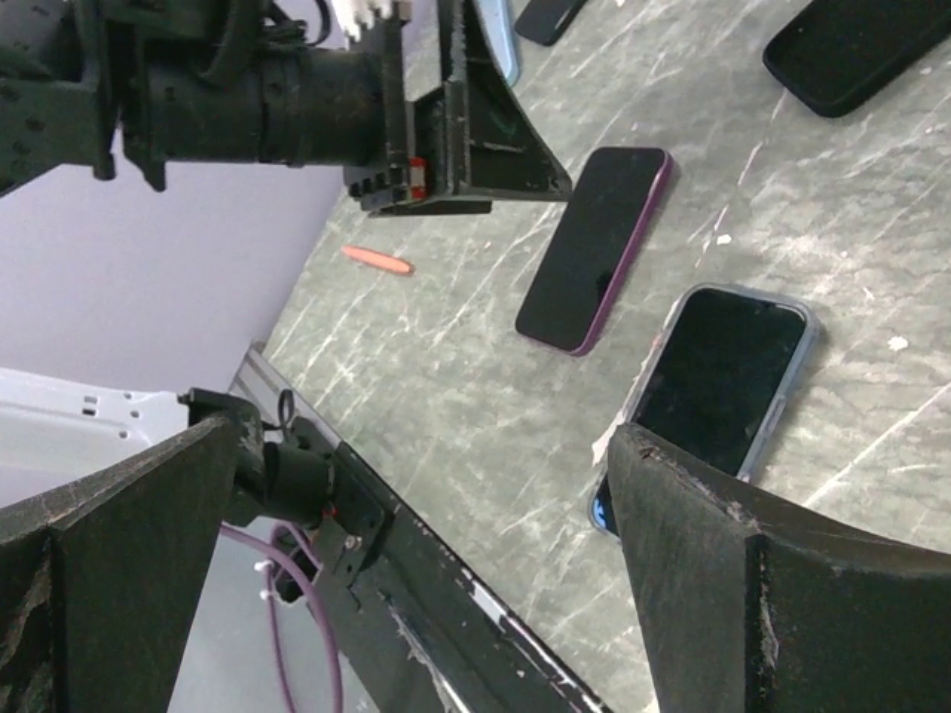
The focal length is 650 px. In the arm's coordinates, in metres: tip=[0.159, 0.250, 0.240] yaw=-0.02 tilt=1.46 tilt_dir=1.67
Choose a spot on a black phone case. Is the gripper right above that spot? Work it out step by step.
Black phone case: pixel (917, 37)
Going straight down, the gripper lands at: (814, 577)
Offset right in the picture ≈ 0.123 m
Offset up in the picture ≈ 0.243 m
Picture right, in the arm's axes = (cos(yaw), sin(yaw)) = (cos(-0.02), sin(-0.02)) = (1.000, -0.020)
Picture up, in the arm's axes = (-sin(yaw), cos(yaw)) = (0.020, 1.000)
Move = offset right · picture right + offset up · picture up = 0.123 · (1.000, -0.020) + 0.243 · (0.020, 1.000) = (0.128, 0.241) m
Goal = tip + move = (0.159, 0.250) + (0.128, 0.241) = (0.287, 0.491) m
Length of the move = √(0.128² + 0.241²) = 0.273 m
Lined up (within 0.02 m)? 0.273 ≥ 0.02, so no
